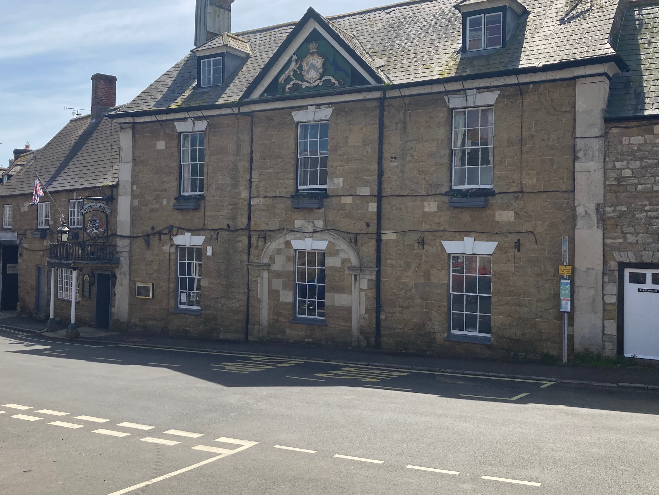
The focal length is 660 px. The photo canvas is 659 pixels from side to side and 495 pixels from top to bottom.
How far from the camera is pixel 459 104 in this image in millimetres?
18100

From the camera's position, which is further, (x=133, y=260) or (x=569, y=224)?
(x=133, y=260)

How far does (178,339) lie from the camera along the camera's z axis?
2254cm

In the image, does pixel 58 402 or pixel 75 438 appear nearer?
pixel 75 438

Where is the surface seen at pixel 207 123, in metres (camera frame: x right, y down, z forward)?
(-4.23, -4.30, 22.66)

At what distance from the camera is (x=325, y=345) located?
65.6 feet

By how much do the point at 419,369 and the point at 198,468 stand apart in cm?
932

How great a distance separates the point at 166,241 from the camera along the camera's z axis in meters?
23.6

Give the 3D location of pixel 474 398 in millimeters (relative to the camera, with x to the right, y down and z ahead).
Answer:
(2731, 2859, 12832)

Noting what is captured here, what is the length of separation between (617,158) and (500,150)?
9.20 ft

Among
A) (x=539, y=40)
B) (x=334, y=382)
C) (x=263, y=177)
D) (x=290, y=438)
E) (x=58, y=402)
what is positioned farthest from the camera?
(x=263, y=177)

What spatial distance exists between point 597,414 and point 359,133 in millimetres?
10899

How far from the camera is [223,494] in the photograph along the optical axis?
7239 mm

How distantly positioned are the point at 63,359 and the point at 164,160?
852 cm

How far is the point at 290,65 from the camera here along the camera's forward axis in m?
20.9

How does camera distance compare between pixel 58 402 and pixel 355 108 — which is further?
pixel 355 108

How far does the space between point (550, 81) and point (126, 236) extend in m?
15.7

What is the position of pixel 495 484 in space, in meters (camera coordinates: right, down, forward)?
(1.85, 2.66, 7.63)

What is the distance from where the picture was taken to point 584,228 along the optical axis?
53.6ft

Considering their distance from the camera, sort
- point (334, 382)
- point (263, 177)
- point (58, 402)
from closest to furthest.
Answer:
point (58, 402) < point (334, 382) < point (263, 177)

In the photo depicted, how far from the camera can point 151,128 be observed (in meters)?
24.0

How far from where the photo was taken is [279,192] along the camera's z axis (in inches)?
829

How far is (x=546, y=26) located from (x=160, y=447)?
49.3ft
